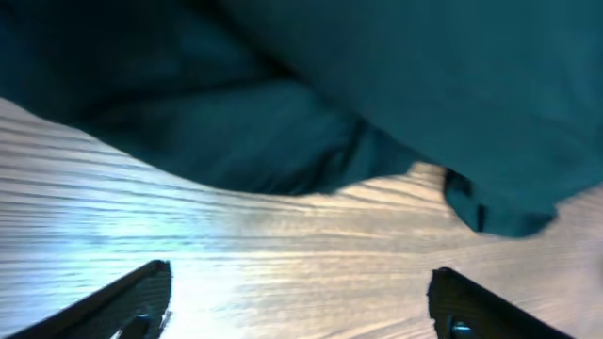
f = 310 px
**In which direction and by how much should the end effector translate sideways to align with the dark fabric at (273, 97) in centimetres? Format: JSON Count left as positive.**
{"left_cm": 1.3}

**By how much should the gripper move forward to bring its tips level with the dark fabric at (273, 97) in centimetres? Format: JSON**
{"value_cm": 7.1}

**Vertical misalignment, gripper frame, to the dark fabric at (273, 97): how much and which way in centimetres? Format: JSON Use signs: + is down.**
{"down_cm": -4.0}

